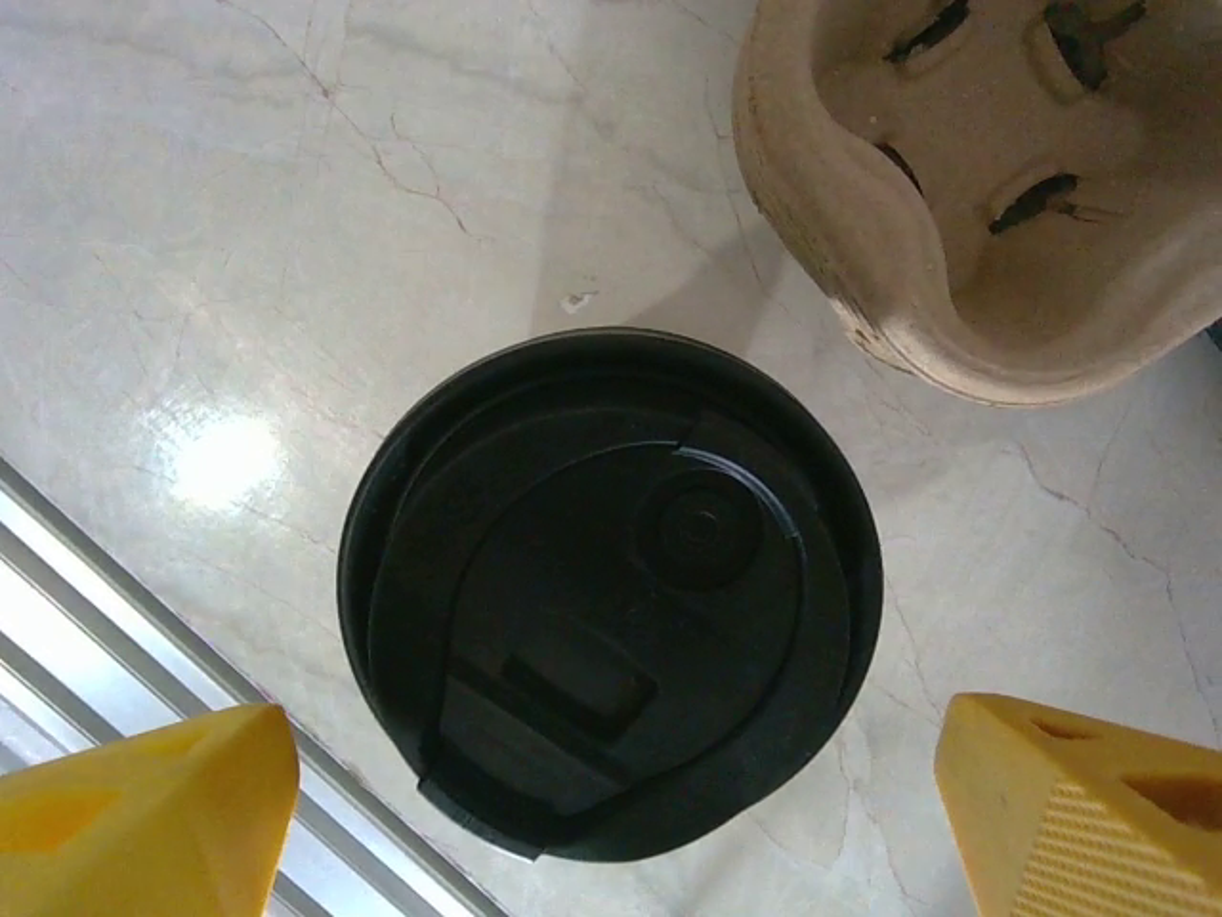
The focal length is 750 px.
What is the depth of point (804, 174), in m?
0.140
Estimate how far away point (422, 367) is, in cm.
22.3
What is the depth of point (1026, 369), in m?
0.147
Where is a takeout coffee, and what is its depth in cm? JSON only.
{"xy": [611, 593], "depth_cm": 10.8}
